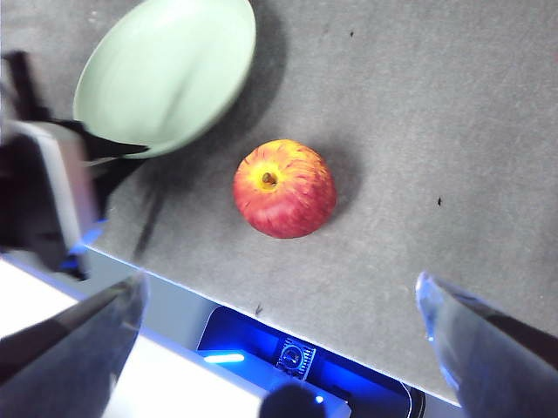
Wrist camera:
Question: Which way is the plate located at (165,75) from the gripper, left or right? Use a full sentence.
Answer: Aligning the TCP with the plate located at (165,75) requires a shift to the left.

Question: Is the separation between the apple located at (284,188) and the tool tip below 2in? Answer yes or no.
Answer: No.

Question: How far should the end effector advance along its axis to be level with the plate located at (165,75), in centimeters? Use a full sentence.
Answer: Projected onto the approach axis, the distance from the fingertips to the plate located at (165,75) comes to 31.3cm.

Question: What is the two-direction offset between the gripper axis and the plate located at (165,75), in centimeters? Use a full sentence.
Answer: Aligning the claw with the plate located at (165,75) in the gripper's frame takes 12.3cm to the left and 5.3cm up.

